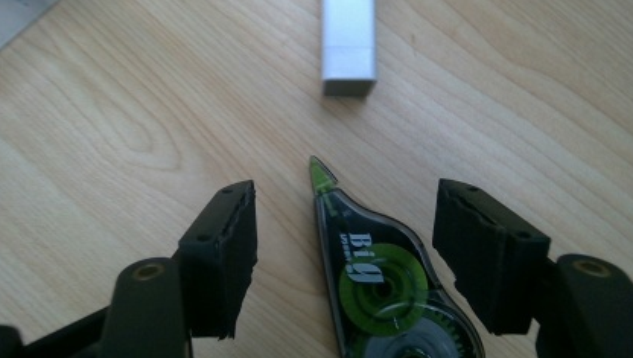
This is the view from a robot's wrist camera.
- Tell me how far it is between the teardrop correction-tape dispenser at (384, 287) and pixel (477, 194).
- 4.7 centimetres
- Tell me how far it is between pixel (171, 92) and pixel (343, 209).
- 8.4 centimetres
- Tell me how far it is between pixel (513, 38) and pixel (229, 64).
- 12.1 centimetres
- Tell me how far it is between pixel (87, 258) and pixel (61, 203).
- 2.4 centimetres
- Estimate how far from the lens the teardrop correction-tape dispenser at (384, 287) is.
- 11.3 centimetres
